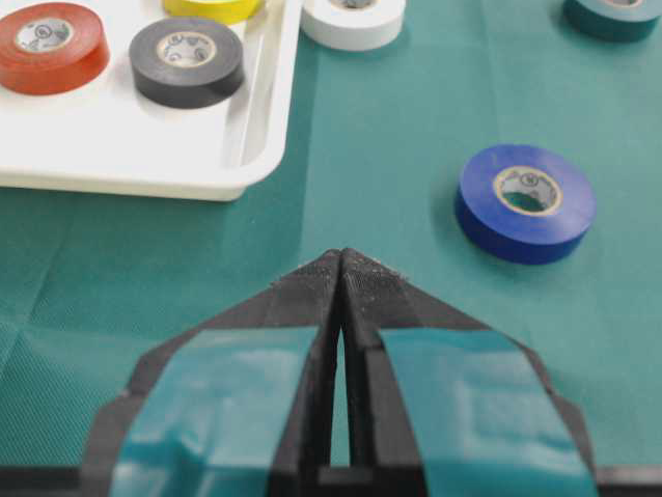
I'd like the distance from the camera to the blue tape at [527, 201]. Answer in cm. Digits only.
35.2
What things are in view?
There are several colored rolls of tape, a white tray, a green surface and a dark gripper.
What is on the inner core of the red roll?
It has a pale core with dark printed markings.
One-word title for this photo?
Tapes
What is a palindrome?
A palindrome is a word or phrase that reads the same forwards and backwards.
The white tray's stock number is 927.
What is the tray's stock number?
It is 927.
